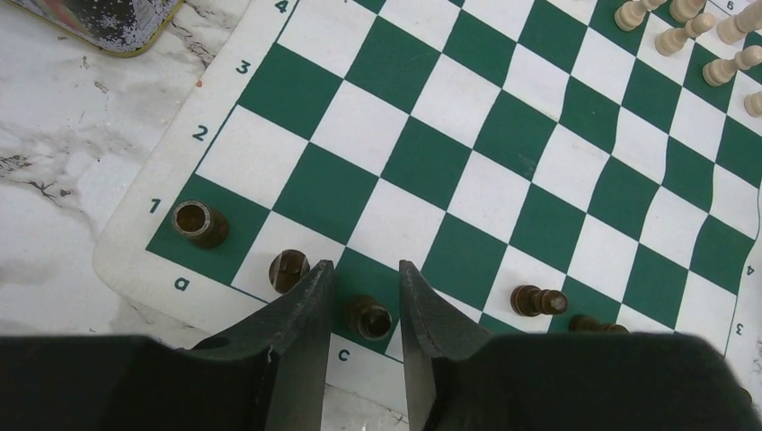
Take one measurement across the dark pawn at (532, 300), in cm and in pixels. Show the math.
Actual span ≈ 2.7 cm
Opposite edges: (510, 300), (567, 300)
Span in the image = 567 − 510 = 57 px
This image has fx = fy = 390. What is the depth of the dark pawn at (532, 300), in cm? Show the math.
Distance = focal length × actual span / span in the image = 390 × 2.7 / 57 = 18.5 cm
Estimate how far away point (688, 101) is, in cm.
24.3
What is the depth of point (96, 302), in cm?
15.3
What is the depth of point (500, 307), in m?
0.192
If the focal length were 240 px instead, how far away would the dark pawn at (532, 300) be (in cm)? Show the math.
Distance = focal length × actual span / span in the image = 240 × 2.7 / 57 = 11.4 cm
